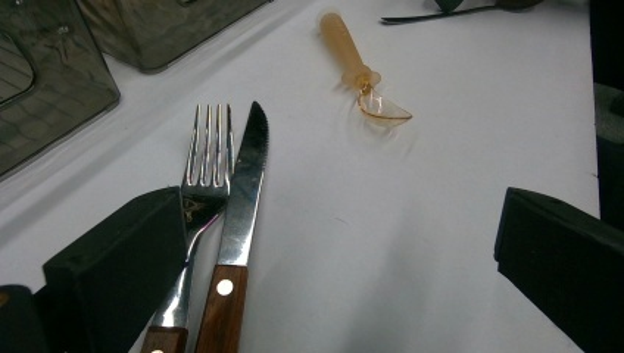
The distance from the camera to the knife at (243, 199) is 14.8 centimetres.
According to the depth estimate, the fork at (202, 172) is 15.8 centimetres from the camera.
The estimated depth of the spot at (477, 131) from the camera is 19.8 centimetres.
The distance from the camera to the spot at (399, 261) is 14.1 centimetres.
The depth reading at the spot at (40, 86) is 14.6 centimetres.
